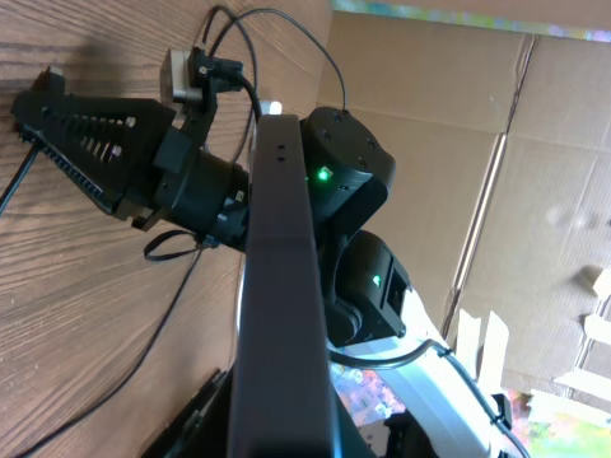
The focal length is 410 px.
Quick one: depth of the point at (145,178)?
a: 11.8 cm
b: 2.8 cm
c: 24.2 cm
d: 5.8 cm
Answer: c
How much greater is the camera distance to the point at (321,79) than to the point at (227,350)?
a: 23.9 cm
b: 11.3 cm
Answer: a
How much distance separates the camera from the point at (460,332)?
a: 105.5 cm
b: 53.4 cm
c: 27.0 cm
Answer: a
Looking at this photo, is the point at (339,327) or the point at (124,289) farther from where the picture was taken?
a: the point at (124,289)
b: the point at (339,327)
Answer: a
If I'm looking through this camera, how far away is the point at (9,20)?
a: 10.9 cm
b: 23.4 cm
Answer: b
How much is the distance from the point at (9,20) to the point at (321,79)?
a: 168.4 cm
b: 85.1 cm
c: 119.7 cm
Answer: b
